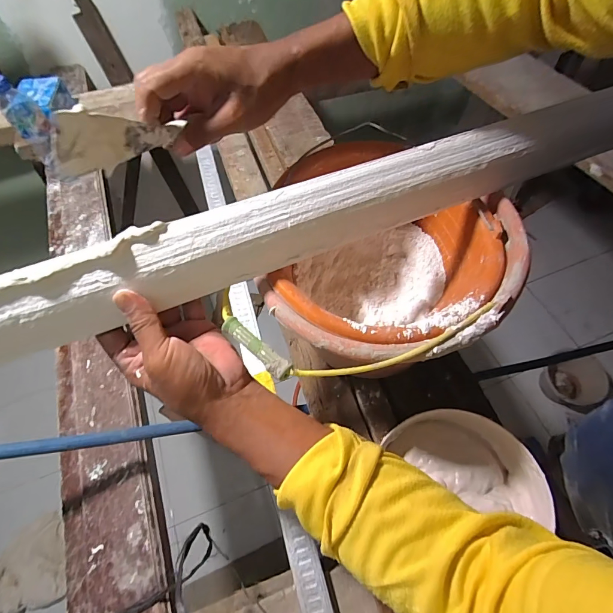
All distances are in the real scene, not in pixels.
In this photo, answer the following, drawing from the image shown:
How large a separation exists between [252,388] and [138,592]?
1.222 feet

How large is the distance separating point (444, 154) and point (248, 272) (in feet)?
0.747

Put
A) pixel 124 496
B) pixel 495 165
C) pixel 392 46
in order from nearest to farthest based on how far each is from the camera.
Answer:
pixel 392 46 → pixel 495 165 → pixel 124 496

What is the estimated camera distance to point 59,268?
0.278 metres

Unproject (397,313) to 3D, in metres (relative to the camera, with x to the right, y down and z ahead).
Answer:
(0.118, 0.009, 0.472)

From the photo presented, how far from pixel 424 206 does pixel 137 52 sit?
1241 mm

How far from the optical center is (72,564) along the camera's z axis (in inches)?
19.75

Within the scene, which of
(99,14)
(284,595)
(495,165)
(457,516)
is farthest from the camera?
(99,14)

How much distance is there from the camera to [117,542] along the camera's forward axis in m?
0.503

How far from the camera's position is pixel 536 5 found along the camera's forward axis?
29.0 cm

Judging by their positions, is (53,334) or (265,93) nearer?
(53,334)

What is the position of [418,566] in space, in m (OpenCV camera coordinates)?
(0.078, 0.181, 0.253)

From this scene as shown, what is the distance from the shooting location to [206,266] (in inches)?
12.46

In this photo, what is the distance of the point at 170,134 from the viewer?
34.1cm

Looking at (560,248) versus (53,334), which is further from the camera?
(560,248)

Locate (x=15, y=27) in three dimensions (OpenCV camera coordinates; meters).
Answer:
(-0.813, -0.780, 1.017)

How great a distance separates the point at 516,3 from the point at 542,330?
1920 mm

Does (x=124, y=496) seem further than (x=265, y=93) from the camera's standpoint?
Yes

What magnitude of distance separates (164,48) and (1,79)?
2.107 feet

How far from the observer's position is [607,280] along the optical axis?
2042 mm

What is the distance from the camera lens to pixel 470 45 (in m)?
0.319

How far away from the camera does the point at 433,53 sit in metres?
0.326

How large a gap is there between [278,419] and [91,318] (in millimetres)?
178
